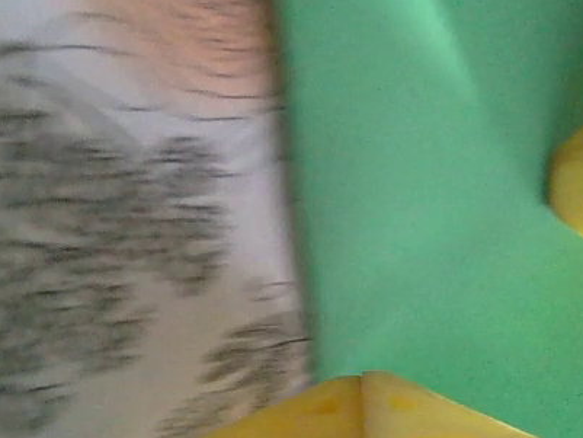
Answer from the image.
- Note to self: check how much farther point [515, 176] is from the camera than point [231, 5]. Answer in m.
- Roughly 0.047 meters farther from the camera.
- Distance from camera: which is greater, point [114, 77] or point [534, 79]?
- Point [534, 79], it's more distant.
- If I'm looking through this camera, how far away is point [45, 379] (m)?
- Roughly 0.076 meters from the viewpoint.
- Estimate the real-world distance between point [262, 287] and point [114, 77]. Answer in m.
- I get 0.039 meters.
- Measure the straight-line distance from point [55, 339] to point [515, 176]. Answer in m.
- That's roughly 0.097 meters.
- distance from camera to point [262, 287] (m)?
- Close to 0.092 meters.
